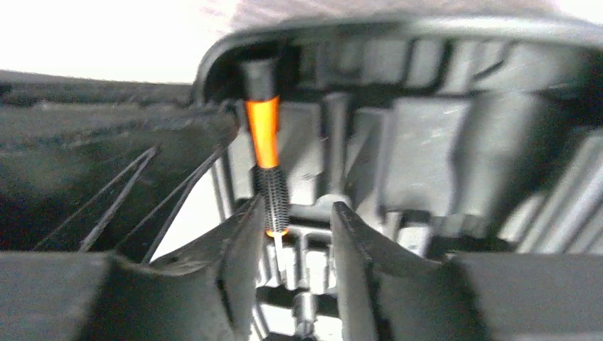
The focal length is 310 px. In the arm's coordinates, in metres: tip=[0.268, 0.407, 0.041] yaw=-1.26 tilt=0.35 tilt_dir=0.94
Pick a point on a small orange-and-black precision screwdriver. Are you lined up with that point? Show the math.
Small orange-and-black precision screwdriver: at (258, 69)
Going straight down, the gripper lands at: (297, 205)
Offset right in the picture ≈ -0.012 m
Offset up in the picture ≈ 0.066 m
Picture right, in the arm's axes = (cos(yaw), sin(yaw)) = (cos(-1.26), sin(-1.26)) = (0.306, -0.952)
Picture up, in the arm's axes = (-sin(yaw), cos(yaw)) = (0.952, 0.306)
Move = offset right × picture right + offset up × picture up = -0.012 × (0.306, -0.952) + 0.066 × (0.952, 0.306) = (0.059, 0.032) m
Target = tip + move = (0.268, 0.407) + (0.059, 0.032) = (0.327, 0.439) m
Distance to move = √(0.059² + 0.032²) = 0.067 m
Lined up (within 0.02 m)? 0.067 ≥ 0.02, so no
